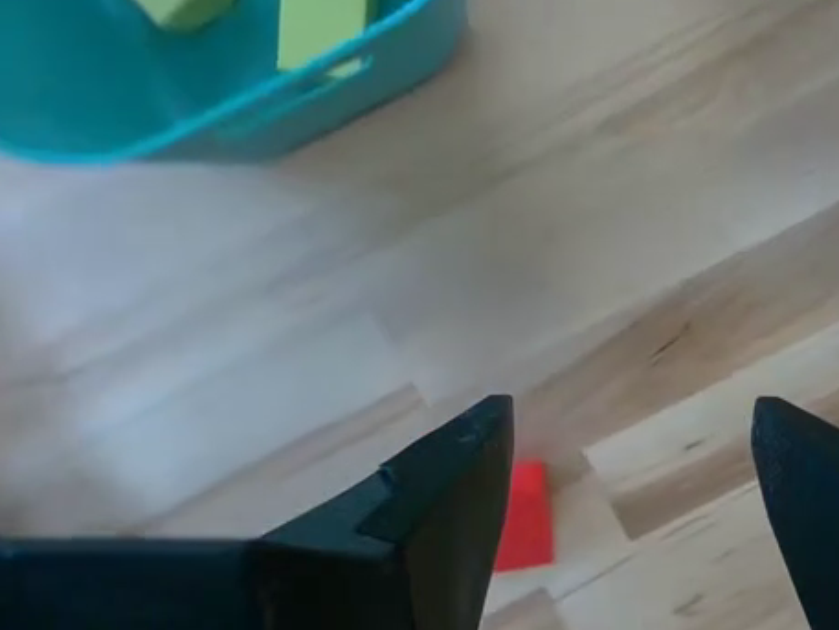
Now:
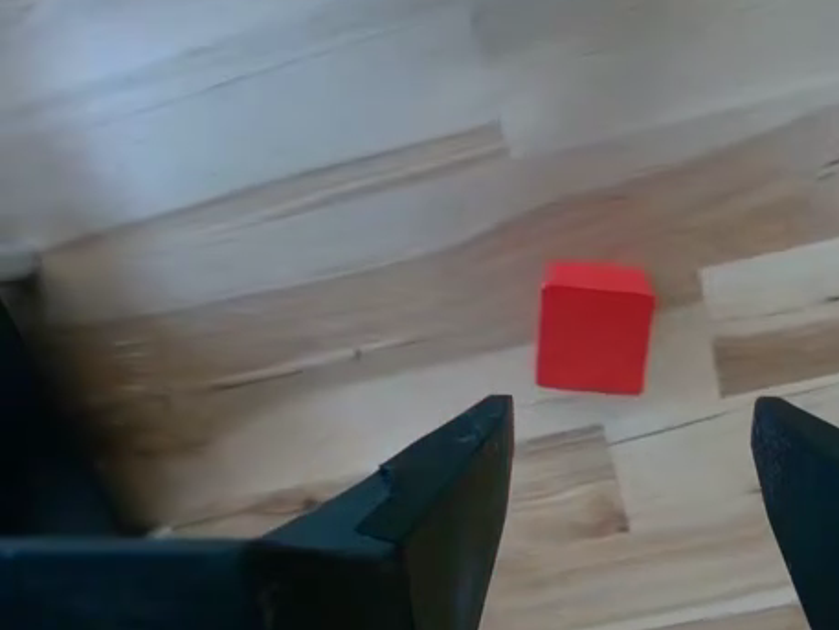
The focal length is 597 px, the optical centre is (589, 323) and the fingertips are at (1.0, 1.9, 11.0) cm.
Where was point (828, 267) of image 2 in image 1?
[680, 424]
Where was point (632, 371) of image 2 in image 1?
[544, 546]
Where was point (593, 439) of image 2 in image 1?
[542, 600]
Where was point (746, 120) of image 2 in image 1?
[586, 337]
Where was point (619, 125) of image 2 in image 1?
[498, 363]
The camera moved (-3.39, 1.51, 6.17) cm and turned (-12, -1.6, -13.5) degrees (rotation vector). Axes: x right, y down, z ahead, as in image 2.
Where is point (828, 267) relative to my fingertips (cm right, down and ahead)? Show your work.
Match in image 1: (680, 424)
Lens distortion: small
Corrected for the turn = (680, 424) rotated by (12, 1.6, 13.5) degrees = (684, 319)
Parallax in x = 684 - 828 = -144 px
Pixels from centre = 684 - 589 = 95 px
Depth = (focal length · move right - pixels from centre · move ahead) / parallax = (597 · (-3.39) - 95 · 6.17) / (-144) = (-2023.83 - 586.15) / (-144) = -2609.98 / (-144) = 18.1 cm
Right of the camera = (x - centre x) · depth / focal length = (828 - 589) · 18.1 / 597 = 7.2 cm
Down from the camera = (y - centre y) · depth / focal length = (267 - 323) · 18.1 / 597 = -1.7 cm
Offset = (right, down, depth) - fingertips = (7.2, -1.7, 18.1) - (1.0, 1.9, 11.0) = (6.2, -3.6, 7.1) cm
Would the fingertips close on that exact spot? no
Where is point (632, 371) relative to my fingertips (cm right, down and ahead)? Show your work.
Match in image 1: (544, 546)
Lens distortion: small
Corrected for the turn = (544, 546) rotated by (12, 1.6, 13.5) degrees = (529, 399)
Parallax in x = 529 - 632 = -103 px
Pixels from centre = 529 - 589 = -60 px
Depth = (focal length · move right - pixels from centre · move ahead) / parallax = (597 · (-3.39) - (-60) · 6.17) / (-103) = (-2023.83 - (-370.2)) / (-103) = -1653.63 / (-103) = 16.1 cm
Right of the camera = (x - centre x) · depth / focal length = (632 - 589) · 16.1 / 597 = 1.2 cm
Down from the camera = (y - centre y) · depth / focal length = (371 - 323) · 16.1 / 597 = 1.3 cm
Offset = (right, down, depth) - fingertips = (1.2, 1.3, 16.1) - (1.0, 1.9, 11.0) = (0.2, -0.6, 5.1) cm
Would the fingertips close on that exact spot? no
